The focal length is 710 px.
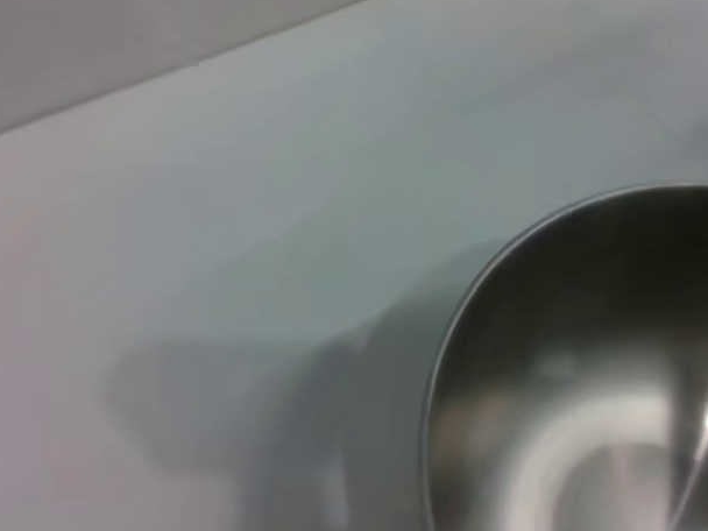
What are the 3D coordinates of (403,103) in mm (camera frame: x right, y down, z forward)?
(26, -87, 381)

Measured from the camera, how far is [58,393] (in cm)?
28.9

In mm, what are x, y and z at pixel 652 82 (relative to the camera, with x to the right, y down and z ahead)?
(165, -102, 401)

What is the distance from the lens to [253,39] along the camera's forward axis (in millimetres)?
388

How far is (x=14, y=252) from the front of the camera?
32.1 centimetres

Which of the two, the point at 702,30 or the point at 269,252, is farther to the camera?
the point at 702,30

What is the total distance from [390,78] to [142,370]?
8.07 inches

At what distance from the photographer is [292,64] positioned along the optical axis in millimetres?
389

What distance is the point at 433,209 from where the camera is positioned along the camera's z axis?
13.63 inches

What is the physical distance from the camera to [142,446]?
0.916 feet

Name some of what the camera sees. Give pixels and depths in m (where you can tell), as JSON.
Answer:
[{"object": "tabletop", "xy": [210, 225], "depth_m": 0.334}, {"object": "bowl", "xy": [581, 388]}]

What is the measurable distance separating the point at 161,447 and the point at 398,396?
98 millimetres

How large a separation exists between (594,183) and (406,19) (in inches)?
5.72

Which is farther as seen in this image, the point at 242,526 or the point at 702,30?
the point at 702,30

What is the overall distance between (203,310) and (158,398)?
0.142 ft

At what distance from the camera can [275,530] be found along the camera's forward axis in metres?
0.266

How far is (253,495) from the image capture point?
0.272 m
